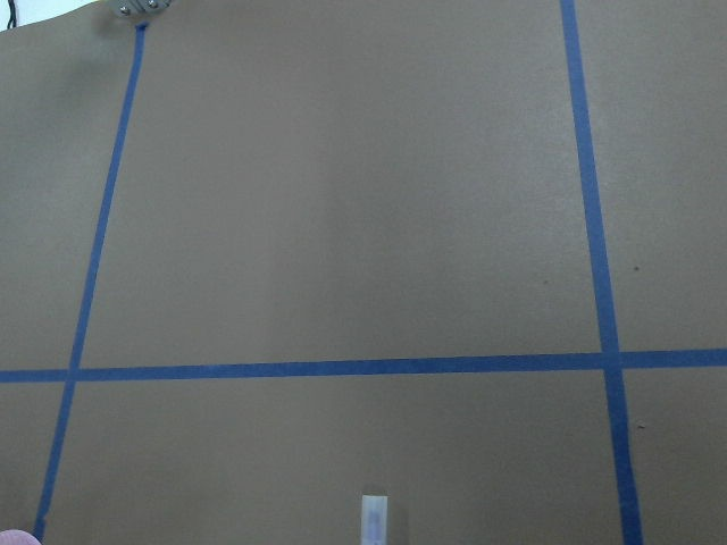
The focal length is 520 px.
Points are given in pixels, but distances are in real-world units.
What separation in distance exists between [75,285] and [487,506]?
37.1 centimetres

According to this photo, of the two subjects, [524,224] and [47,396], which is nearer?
[524,224]

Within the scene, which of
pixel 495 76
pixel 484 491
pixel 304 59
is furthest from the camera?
pixel 304 59

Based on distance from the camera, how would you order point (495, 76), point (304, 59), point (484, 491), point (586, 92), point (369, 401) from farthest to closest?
point (304, 59) > point (495, 76) > point (586, 92) > point (369, 401) > point (484, 491)

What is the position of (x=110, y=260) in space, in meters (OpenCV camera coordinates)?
(-0.216, -0.009, 0.447)

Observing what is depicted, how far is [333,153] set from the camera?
0.421 meters

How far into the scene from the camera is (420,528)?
0.314 m

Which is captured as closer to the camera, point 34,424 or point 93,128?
point 34,424

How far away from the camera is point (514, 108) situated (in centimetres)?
39.1

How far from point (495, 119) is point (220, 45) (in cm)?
27.6

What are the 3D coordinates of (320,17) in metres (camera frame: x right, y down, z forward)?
(-0.039, -0.230, 0.475)

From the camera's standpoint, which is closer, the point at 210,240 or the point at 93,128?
the point at 210,240

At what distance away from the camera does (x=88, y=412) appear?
40.3 cm

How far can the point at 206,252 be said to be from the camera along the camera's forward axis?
0.423 m

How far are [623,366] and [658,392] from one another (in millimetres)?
23

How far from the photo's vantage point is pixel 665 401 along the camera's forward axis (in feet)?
0.988

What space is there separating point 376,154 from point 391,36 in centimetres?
11.5

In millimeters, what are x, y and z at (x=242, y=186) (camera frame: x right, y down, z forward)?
(-101, -70, 435)

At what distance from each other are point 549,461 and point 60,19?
655 millimetres

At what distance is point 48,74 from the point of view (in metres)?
0.556

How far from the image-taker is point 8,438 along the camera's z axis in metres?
0.414

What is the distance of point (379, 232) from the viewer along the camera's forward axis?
38.7 centimetres

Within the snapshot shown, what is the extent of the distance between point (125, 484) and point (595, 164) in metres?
0.400
